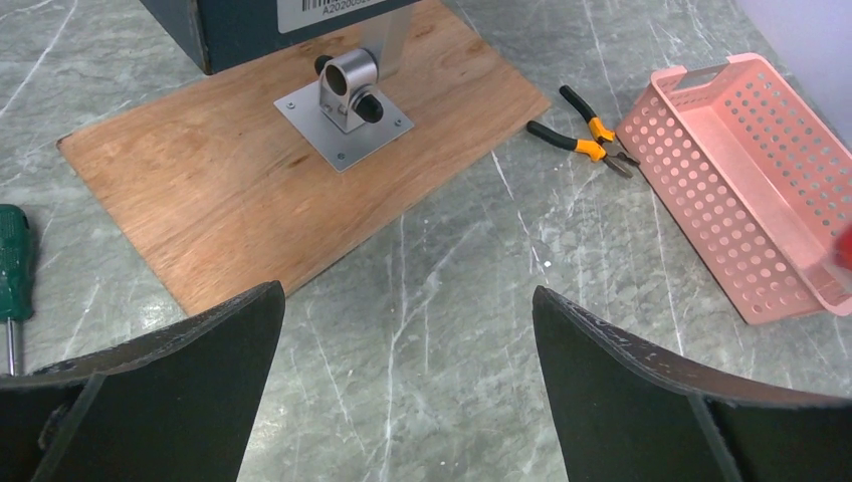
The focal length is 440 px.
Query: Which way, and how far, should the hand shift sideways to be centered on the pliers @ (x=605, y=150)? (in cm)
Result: The lateral move that lines the hand up with the pliers @ (x=605, y=150) is 21.4cm right.
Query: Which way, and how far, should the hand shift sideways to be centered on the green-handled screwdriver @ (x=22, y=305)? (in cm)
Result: The lateral move that lines the hand up with the green-handled screwdriver @ (x=22, y=305) is 27.7cm left.
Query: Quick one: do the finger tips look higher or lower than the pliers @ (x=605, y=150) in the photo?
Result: The finger tips are lower in the photo.
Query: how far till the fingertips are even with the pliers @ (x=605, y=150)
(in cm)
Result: In the pointing direction, the distance still to close between the jaws and the pliers @ (x=605, y=150) is 32.6cm.
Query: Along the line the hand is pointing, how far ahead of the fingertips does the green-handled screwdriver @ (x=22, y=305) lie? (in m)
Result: The along-axis distance from the fingertips to the green-handled screwdriver @ (x=22, y=305) works out to 0.073m.
